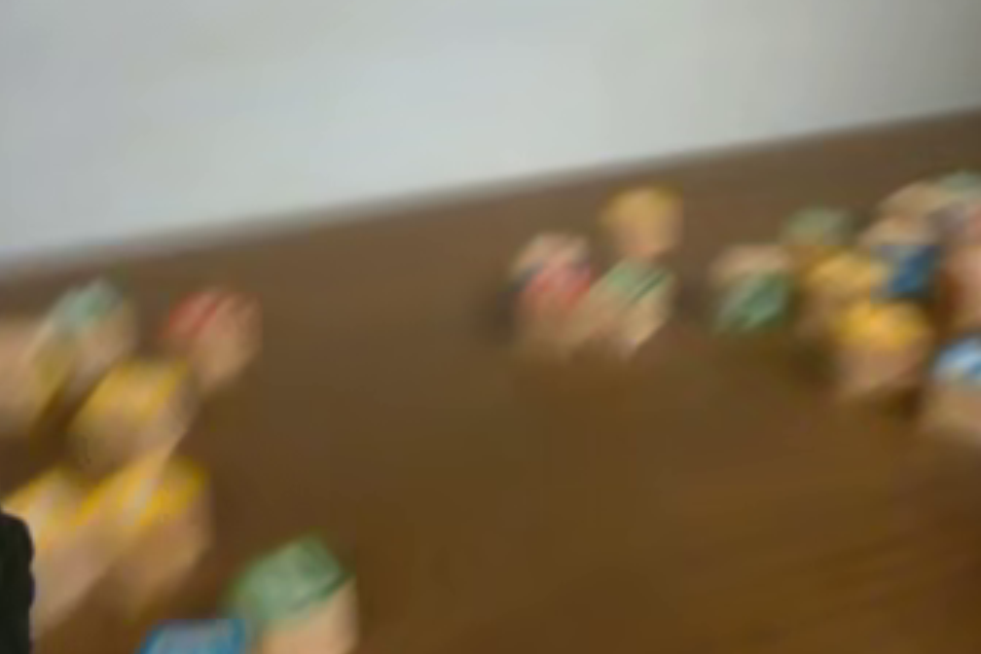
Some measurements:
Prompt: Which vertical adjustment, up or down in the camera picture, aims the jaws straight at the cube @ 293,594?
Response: In the gripper's camera frame, the direction toward the cube @ 293,594 is down.

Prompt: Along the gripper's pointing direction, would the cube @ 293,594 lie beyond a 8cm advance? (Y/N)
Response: Y

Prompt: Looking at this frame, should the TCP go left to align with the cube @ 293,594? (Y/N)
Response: Y

